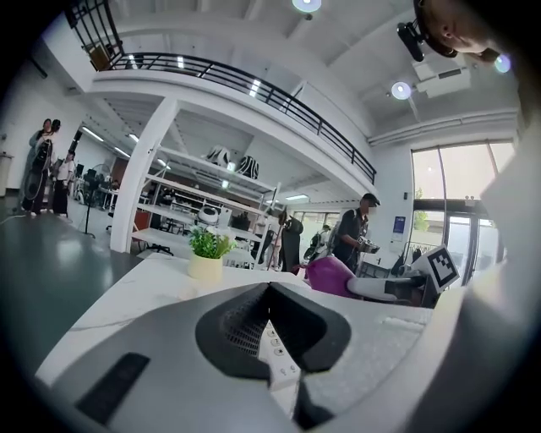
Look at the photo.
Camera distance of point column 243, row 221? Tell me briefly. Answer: Its depth is about 8.7 ft.
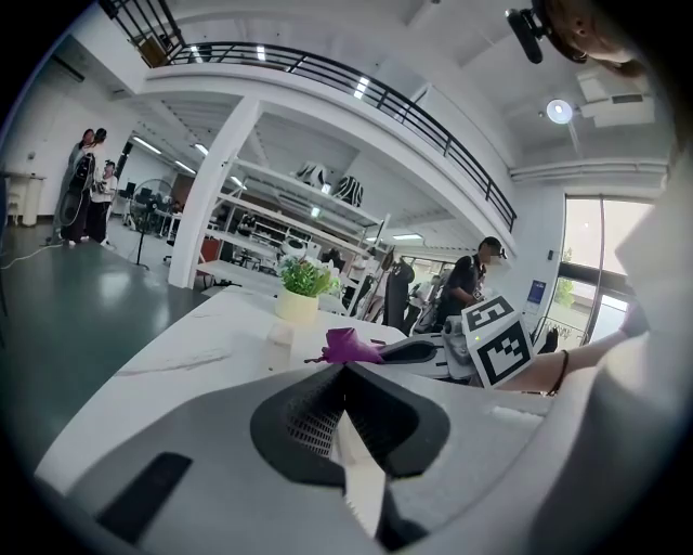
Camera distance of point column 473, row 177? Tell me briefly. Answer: Its depth is about 7.1 ft.
